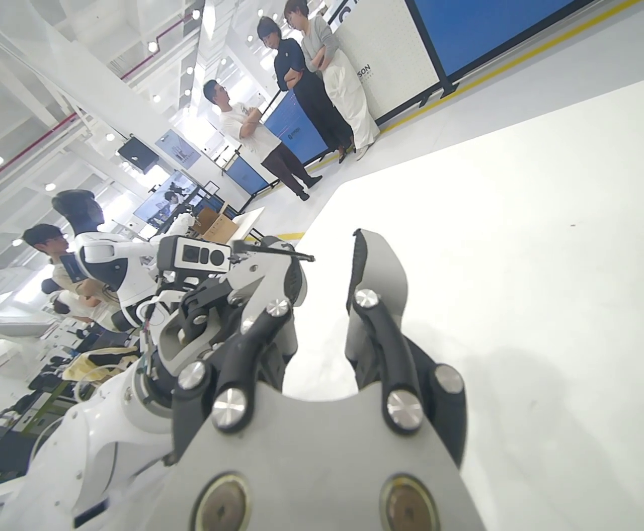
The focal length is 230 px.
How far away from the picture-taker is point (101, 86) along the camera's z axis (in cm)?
292.4

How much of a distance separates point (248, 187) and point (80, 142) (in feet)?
8.282

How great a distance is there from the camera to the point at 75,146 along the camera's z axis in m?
3.530

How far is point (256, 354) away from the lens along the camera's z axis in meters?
0.074

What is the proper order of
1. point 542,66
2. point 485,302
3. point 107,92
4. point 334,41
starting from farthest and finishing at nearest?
point 107,92 → point 334,41 → point 542,66 → point 485,302

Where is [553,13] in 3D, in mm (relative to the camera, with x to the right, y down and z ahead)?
(1438, -1575, 1483)

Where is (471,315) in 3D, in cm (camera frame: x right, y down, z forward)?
(14.3, 7.3, 24.2)

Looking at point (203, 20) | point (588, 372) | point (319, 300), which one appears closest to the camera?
point (588, 372)

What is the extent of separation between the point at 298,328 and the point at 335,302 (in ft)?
0.307

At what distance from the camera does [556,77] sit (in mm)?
1310

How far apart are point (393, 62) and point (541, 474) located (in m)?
2.707

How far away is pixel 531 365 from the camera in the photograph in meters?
0.189

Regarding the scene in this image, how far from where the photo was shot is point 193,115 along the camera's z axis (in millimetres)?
4518

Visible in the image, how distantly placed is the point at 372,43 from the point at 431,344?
265.2 centimetres

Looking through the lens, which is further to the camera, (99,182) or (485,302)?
(99,182)

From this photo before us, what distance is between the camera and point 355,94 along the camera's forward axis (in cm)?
218.8

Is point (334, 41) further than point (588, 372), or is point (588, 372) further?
point (334, 41)

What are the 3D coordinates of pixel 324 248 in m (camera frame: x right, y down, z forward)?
(-0.035, 0.001, 0.539)

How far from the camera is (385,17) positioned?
6.071 ft

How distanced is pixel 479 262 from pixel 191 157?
15.553 ft

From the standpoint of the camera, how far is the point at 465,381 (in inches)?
8.34

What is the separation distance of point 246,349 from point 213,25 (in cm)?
557.4

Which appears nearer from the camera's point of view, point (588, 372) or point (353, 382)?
point (588, 372)
